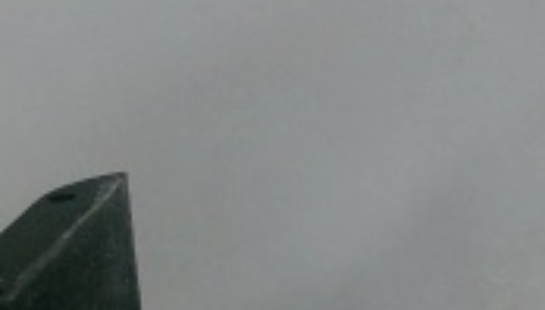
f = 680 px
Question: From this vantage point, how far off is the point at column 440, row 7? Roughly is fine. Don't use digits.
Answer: One hundred ninety-four millimetres

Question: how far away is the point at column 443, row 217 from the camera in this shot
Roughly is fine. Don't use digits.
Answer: One hundred sixty millimetres

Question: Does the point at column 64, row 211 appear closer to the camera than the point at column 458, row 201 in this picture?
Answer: Yes

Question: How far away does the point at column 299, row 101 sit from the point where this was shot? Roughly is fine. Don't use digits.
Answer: One hundred eighty millimetres

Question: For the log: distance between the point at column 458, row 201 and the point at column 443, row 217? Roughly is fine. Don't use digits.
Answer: Six millimetres

